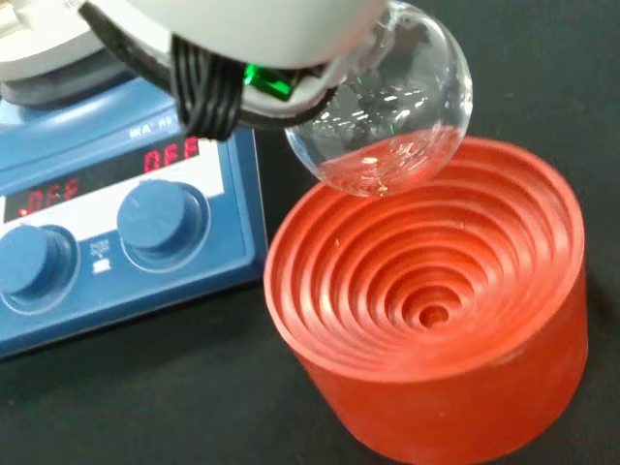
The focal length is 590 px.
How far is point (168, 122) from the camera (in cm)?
27.6
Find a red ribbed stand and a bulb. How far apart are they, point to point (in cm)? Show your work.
Red ribbed stand: pixel (427, 304), depth ≈ 20.6 cm
Bulb: pixel (392, 125), depth ≈ 15.5 cm
Offset in the image plane ≈ 5.6 cm
Depth offset = 20.6 - 15.5 = 5.1 cm
Straight-line distance = sqrt(offset in the image plane^2 + depth offset^2) = sqrt(5.6^2 + 5.1^2) = 7.6 cm
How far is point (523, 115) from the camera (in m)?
0.276
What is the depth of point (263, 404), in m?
0.215
